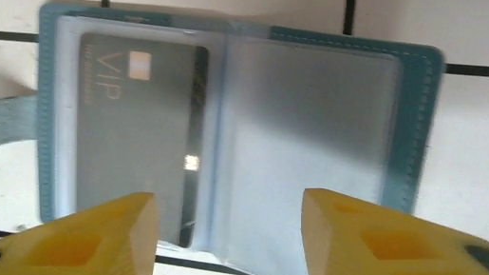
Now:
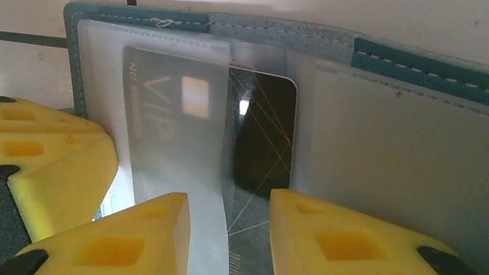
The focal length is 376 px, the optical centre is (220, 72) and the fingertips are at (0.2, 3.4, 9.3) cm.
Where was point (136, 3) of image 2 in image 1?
[109, 5]
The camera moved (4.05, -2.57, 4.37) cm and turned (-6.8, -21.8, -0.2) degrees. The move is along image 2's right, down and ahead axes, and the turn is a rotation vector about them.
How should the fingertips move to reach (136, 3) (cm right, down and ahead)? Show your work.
In image 1: (109, 5)
Lens distortion: small
With the camera's turn undone = (109, 5) rotated by (6.8, 21.8, 0.2) degrees = (255, -39)
Disparity in x = 255 - 136 = 119 px
Pixels from centre = 255 - 220 = 35 px
Depth = (focal length * move right - pixels from centre * move ahead) / disparity = (376 * 4.05 - 35 * 4.37) / 119 = (1522.8 - 152.95) / 119 = 1369.85 / 119 = 11.5 cm
Right of the camera = (x - centre x) * depth / focal length = (136 - 220) * 11.5 / 376 = -2.6 cm
Down from the camera = (y - centre y) * depth / focal length = (3 - 72) * 11.5 / 376 = -2.1 cm
Offset = (right, down, depth) - fingertips = (-2.6, -2.1, 11.5) - (0.2, 3.4, 9.3) = (-2.8, -5.5, 2.2) cm
Would the fingertips close on that exact spot? no
